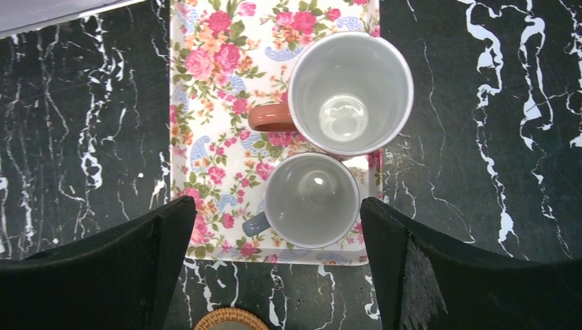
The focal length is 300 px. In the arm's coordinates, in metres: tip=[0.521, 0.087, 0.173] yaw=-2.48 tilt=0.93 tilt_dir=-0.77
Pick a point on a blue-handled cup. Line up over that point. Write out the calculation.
Blue-handled cup: pixel (311, 199)
Spot straight below the gripper: (309, 192)
Offset right in the image ≈ 0.002 m
Offset up in the image ≈ -0.007 m
Image right, in the arm's axes = (cos(yaw), sin(yaw)) = (cos(-2.48), sin(-2.48)) = (-0.789, -0.614)
Image up, in the arm's axes = (-sin(yaw), cos(yaw)) = (0.614, -0.789)
Move = offset right * image right + offset up * image up = 0.002 * (-0.789, -0.614) + (-0.007) * (0.614, -0.789) = (-0.006, 0.004) m
Goal = tip + move = (0.521, 0.087) + (-0.006, 0.004) = (0.515, 0.091) m
Length of the move = sqrt((-0.006)^2 + 0.004^2) = 0.007 m
Lined up before the move (within 0.02 m)? 0.007 < 0.02, so yes
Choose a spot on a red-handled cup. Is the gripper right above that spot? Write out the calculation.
Red-handled cup: pixel (350, 93)
Spot straight below the gripper: (309, 192)
Offset right in the image ≈ 0.041 m
Offset up in the image ≈ 0.093 m
Image right, in the arm's axes = (cos(yaw), sin(yaw)) = (cos(-2.48), sin(-2.48)) = (-0.789, -0.614)
Image up, in the arm's axes = (-sin(yaw), cos(yaw)) = (0.614, -0.789)
Move = offset right * image right + offset up * image up = 0.041 * (-0.789, -0.614) + 0.093 * (0.614, -0.789) = (0.025, -0.099) m
Goal = tip + move = (0.521, 0.087) + (0.025, -0.099) = (0.546, -0.012) m
Length of the move = sqrt(0.025^2 + (-0.099)^2) = 0.102 m
Lined up (within 0.02 m)? 0.102 >= 0.02, so no
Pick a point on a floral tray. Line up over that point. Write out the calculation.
Floral tray: pixel (206, 103)
Spot straight below the gripper: (309, 192)
Offset right in the image ≈ -0.109 m
Offset up in the image ≈ 0.095 m
Image right, in the arm's axes = (cos(yaw), sin(yaw)) = (cos(-2.48), sin(-2.48)) = (-0.789, -0.614)
Image up, in the arm's axes = (-sin(yaw), cos(yaw)) = (0.614, -0.789)
Move = offset right * image right + offset up * image up = -0.109 * (-0.789, -0.614) + 0.095 * (0.614, -0.789) = (0.144, -0.008) m
Goal = tip + move = (0.521, 0.087) + (0.144, -0.008) = (0.665, 0.079) m
Length of the move = sqrt(0.144^2 + (-0.008)^2) = 0.144 m
Lined up before the move (within 0.02 m)? 0.144 >= 0.02, so no
